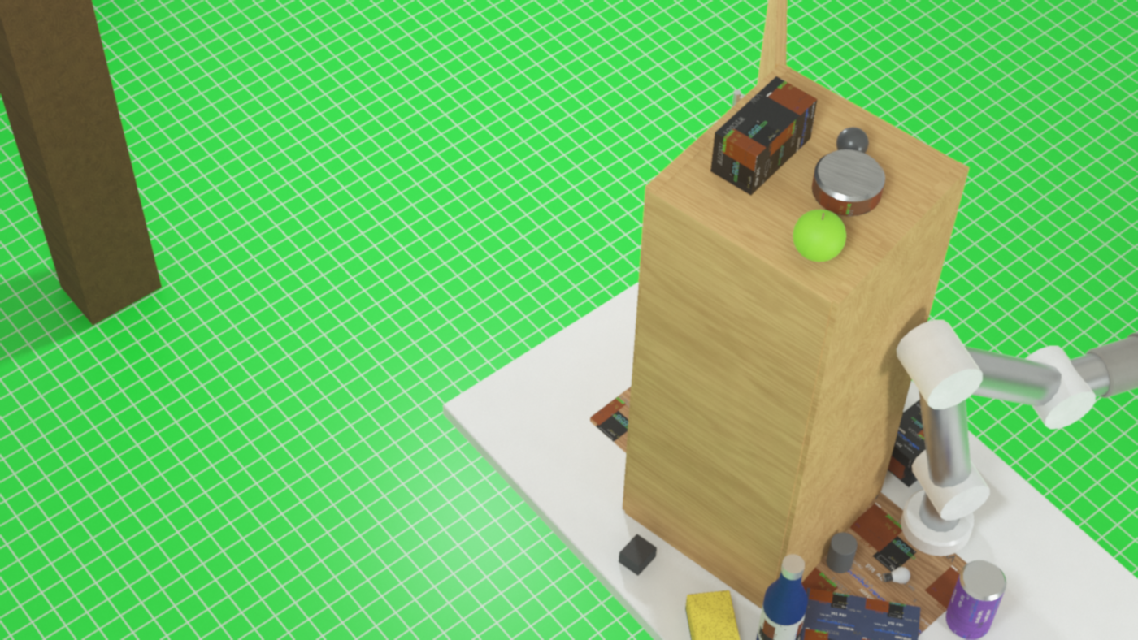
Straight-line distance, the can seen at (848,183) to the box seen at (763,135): 0.12m.
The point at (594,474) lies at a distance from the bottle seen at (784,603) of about 0.44m.
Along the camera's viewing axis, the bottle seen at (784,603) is 2.55m out.
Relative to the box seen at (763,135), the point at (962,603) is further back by 0.42m.
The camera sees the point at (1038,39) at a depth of 4.47m.
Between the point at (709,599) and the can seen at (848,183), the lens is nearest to the can seen at (848,183).
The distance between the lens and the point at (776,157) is 2.25m.
